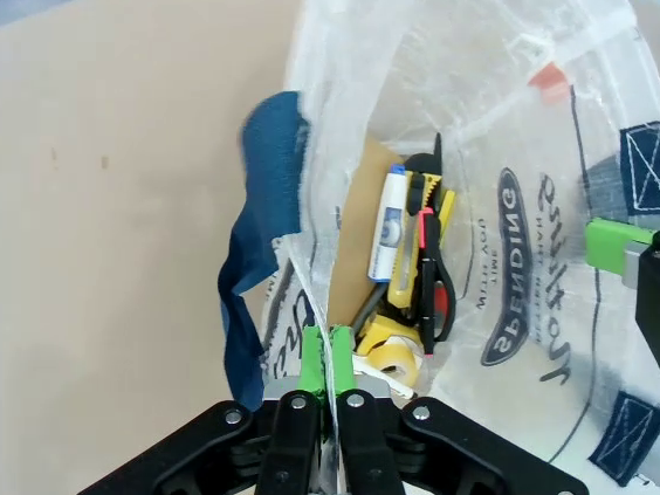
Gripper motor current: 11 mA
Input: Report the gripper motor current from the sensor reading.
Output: 11 mA.
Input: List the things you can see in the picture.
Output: There is a translucent printed bag with blue straps, a white tube with a blue cap, some yellow and black tool-like items, a roll of yellowish tape, and a black gripper with green tips on a pale surface.
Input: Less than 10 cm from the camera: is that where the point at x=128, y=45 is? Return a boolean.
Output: false
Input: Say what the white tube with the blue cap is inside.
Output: A translucent printed bag.
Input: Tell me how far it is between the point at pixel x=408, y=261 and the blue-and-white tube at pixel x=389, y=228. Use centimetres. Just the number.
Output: 3.5
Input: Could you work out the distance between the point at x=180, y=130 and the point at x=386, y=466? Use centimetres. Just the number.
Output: 35.8
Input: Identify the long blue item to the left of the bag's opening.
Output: It is a blue fabric strap, which looks like the bag's handle.
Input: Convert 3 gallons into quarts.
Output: 3 gallons is equal to 12 quarts.
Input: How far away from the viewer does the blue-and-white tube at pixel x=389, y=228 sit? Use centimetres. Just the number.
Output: 38.0
